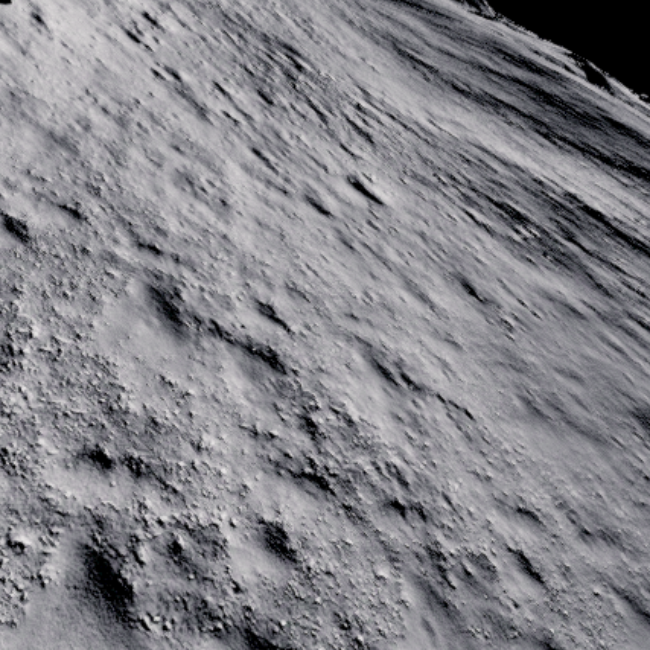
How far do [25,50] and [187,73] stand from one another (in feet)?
17.3

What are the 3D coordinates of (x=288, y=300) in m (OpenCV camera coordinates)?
(-0.71, -0.48, 9.50)

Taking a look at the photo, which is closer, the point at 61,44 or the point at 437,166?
the point at 61,44

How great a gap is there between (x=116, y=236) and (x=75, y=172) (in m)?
1.75

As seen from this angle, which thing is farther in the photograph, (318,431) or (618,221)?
(618,221)

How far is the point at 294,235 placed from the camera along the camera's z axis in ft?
37.4

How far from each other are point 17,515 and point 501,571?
6397 millimetres

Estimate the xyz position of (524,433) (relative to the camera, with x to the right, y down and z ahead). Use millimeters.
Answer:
(4147, 2238, 10155)

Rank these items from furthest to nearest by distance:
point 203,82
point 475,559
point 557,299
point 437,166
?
point 437,166
point 557,299
point 203,82
point 475,559

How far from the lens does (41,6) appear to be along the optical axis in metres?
12.9

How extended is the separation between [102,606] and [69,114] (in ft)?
31.0

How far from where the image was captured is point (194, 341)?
753cm

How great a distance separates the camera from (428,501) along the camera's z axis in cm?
757

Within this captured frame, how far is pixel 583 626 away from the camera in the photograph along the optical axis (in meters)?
7.30

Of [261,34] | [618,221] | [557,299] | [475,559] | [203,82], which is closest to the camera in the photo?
[475,559]

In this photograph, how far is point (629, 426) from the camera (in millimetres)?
12278

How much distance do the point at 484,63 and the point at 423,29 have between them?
29.7 ft

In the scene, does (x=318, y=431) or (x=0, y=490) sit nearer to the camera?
(x=0, y=490)

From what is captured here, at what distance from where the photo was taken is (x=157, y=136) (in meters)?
11.4

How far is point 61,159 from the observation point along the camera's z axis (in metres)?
8.93

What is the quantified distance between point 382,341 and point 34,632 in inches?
285

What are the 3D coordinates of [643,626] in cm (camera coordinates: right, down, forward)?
(506, 479, 783)

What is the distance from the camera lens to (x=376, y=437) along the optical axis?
8009 mm
